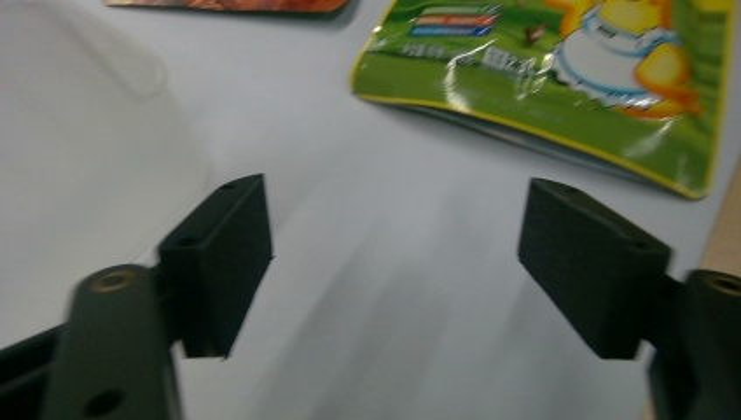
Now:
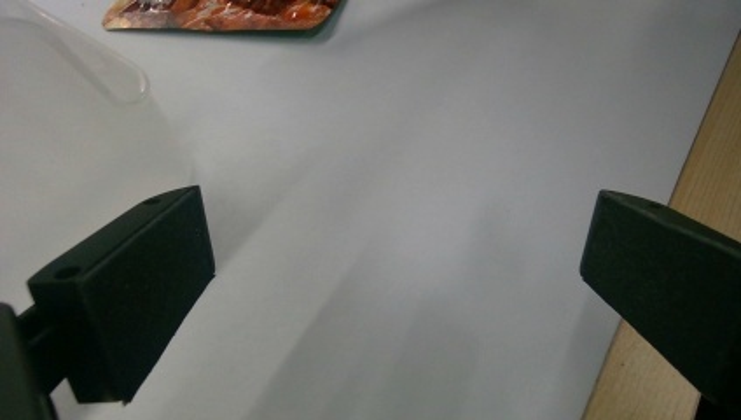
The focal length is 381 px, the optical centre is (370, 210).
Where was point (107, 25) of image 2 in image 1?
[108, 1]
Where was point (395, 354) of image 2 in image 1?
[429, 369]
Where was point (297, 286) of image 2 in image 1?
[324, 293]
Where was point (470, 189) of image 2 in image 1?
[504, 193]
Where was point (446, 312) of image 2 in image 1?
[481, 325]
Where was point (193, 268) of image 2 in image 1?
on the gripper
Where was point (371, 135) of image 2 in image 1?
[397, 131]
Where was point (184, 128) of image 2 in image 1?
[196, 118]
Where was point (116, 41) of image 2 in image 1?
[119, 19]
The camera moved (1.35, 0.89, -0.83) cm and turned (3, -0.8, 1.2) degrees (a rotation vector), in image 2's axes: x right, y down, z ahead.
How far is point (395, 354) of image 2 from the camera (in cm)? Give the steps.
Same point in image 1: (429, 369)
Lens distortion: small
With the camera's turn undone = (429, 369) rotated by (-3, 0.8, -1.2) degrees = (440, 392)
Disparity in x = 440 - 395 = 45 px
Pixels from centre = 440 - 370 = 70 px
Depth = (focal length * move right - pixels from centre * move ahead) / disparity = (381 * 1.35 - 70 * (-0.83)) / 45 = (514.35 - (-58.1)) / 45 = 572.45 / 45 = 12.7 cm
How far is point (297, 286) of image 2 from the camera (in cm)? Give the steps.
Same point in image 1: (324, 293)
Lens distortion: small
With the camera's turn undone = (324, 293) rotated by (-3, 0.8, -1.2) degrees = (331, 315)
Disparity in x = 331 - 297 = 34 px
Pixels from centre = 331 - 370 = -39 px
Depth = (focal length * move right - pixels from centre * move ahead) / disparity = (381 * 1.35 - (-39) * (-0.83)) / 34 = (514.35 - 32.37) / 34 = 481.98 / 34 = 14.2 cm
